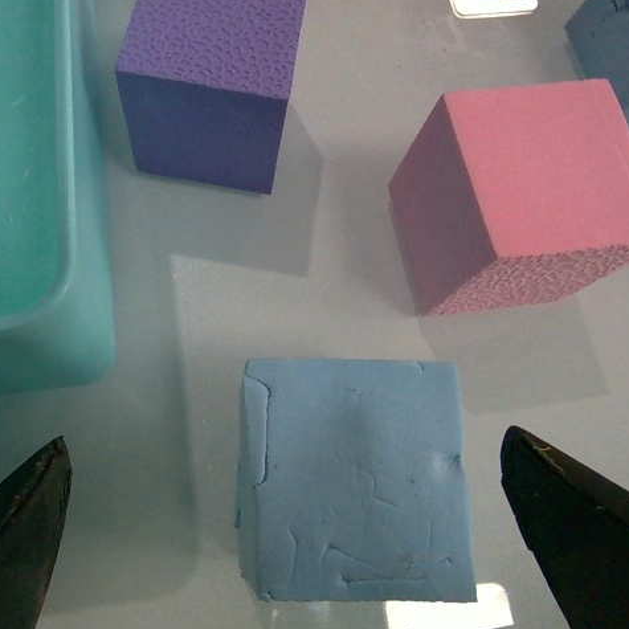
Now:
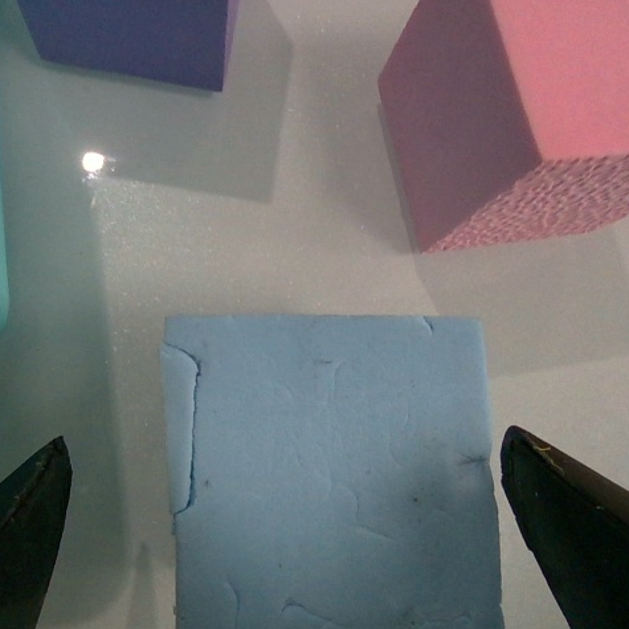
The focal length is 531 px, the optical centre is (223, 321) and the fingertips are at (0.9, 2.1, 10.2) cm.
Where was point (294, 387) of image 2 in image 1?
[332, 406]
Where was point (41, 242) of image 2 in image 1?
[135, 306]
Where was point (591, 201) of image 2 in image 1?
[545, 281]
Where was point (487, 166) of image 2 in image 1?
[464, 257]
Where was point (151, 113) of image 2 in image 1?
[216, 209]
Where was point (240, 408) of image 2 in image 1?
[296, 418]
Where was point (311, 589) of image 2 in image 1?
[344, 538]
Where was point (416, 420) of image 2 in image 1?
[413, 429]
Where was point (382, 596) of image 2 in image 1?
[390, 544]
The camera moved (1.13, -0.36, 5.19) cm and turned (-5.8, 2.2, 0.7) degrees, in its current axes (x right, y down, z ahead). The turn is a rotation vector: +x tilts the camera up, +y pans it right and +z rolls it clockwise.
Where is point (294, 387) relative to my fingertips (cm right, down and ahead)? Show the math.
Same point in image 1: (332, 406)
Lens distortion: small
Corrected for the turn = (332, 406) rotated by (5.8, -2.2, -0.7) degrees = (311, 350)
Parallax in y = 350 − 387 = -37 px
Pixels from centre = 350 − 321 = 29 px
Depth = (focal length × move down − pixels from centre × move ahead) / parallax = (531 × (-0.36) − 29 × 5.19) / (-37) = (-191.16 − 150.51) / (-37) = -341.67 / (-37) = 9.2 cm
Right of the camera = (x − centre x) × depth / focal length = (294 − 223) × 9.2 / 531 = 1.2 cm
Down from the camera = (y − centre y) × depth / focal length = (387 − 321) × 9.2 / 531 = 1.1 cm
From the fingertips = (right, down, depth) − fingertips = (1.2, 1.1, 9.2) − (0.9, 2.1, 10.2) = (0.3, -1.0, -1.0) cm
Would the fingertips close on that exact spot? maybe
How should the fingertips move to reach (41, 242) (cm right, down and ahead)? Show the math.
Same point in image 1: (135, 306)
Lens distortion: small
Corrected for the turn = (135, 306) rotated by (5.8, -2.2, -0.7) degrees = (113, 253)
Parallax in x = 113 − 41 = 72 px
Pixels from centre = 113 − 223 = -110 px
Depth = (focal length × move right − pixels from centre × move ahead) / parallax = (531 × 1.13 − (-110) × 5.19) / 72 = (600.03 − (-570.9)) / 72 = 1170.93 / 72 = 16.3 cm
Right of the camera = (x − centre x) × depth / focal length = (41 − 223) × 16.3 / 531 = -5.6 cm
Down from the camera = (y − centre y) × depth / focal length = (242 − 321) × 16.3 / 531 = -2.4 cm
From the fingertips = (right, down, depth) − fingertips = (-5.6, -2.4, 16.3) − (0.9, 2.1, 10.2) = (-6.5, -4.5, 6.1) cm
Would the fingertips close on that exact spot? no
